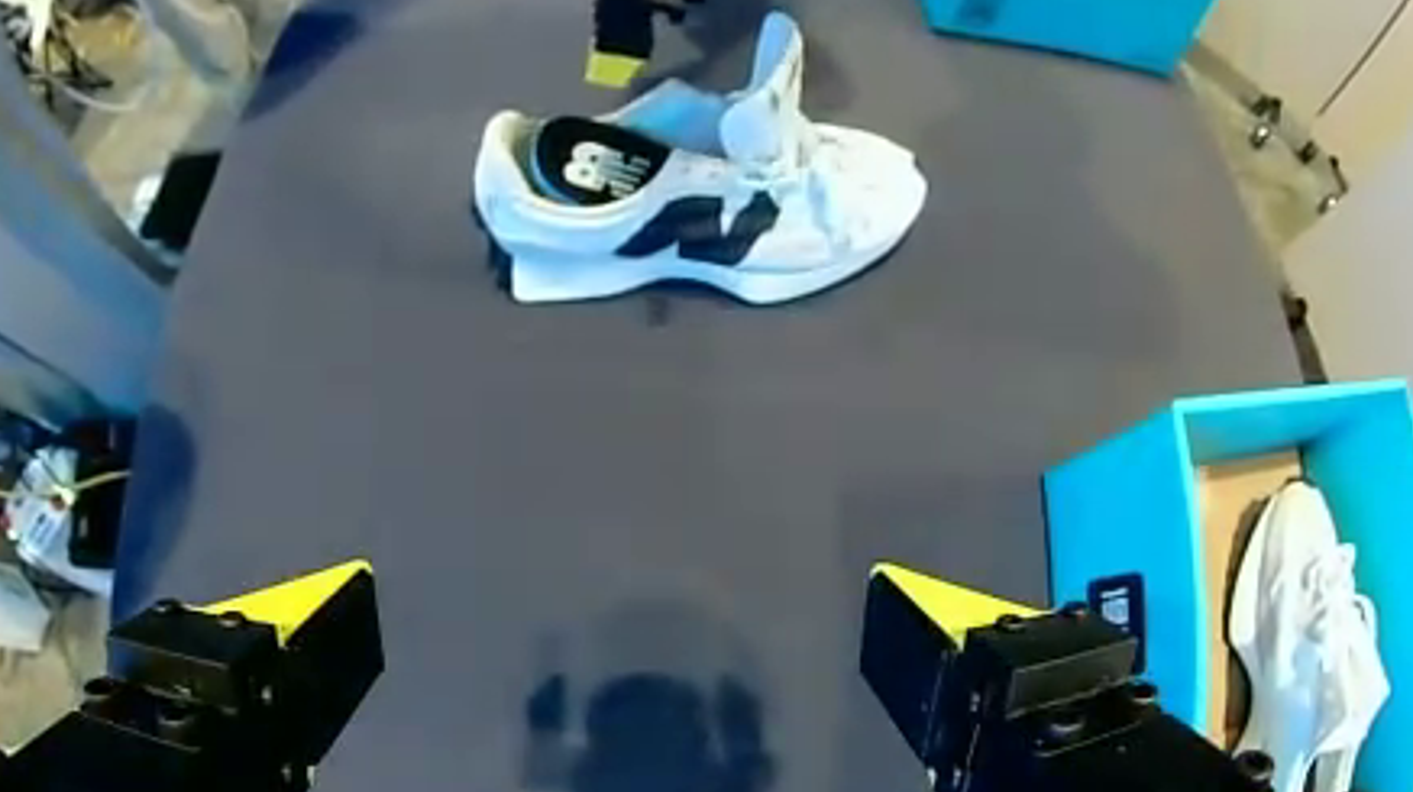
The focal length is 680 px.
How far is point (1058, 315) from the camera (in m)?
0.423
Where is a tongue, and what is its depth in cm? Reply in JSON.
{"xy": [761, 124], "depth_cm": 32.1}
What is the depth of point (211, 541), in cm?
38.6
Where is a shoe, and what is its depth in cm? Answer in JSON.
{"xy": [761, 205], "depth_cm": 39.1}
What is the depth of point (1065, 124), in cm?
49.6
